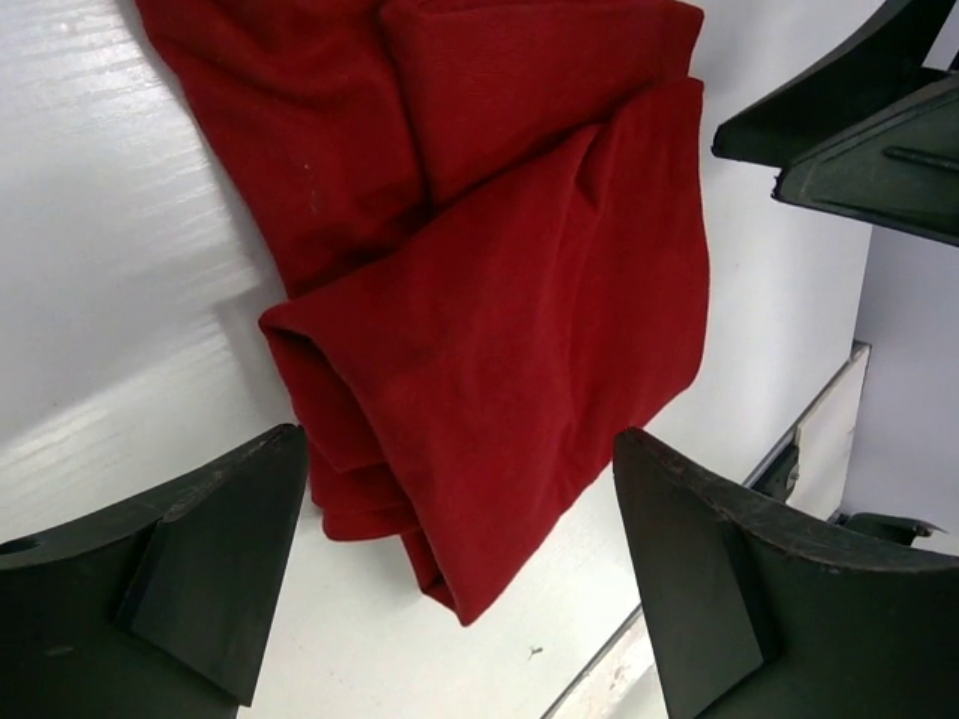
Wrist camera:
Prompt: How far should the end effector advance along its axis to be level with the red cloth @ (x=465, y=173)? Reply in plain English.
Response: Roughly 98 mm ahead of the tips.

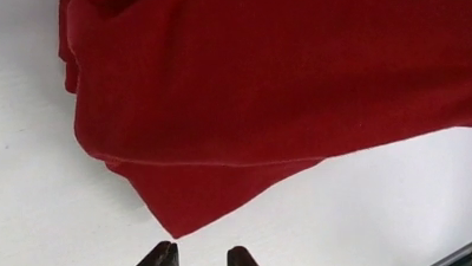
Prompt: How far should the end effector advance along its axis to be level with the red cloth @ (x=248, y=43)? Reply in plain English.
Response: Roughly 74 mm ahead of the tips.

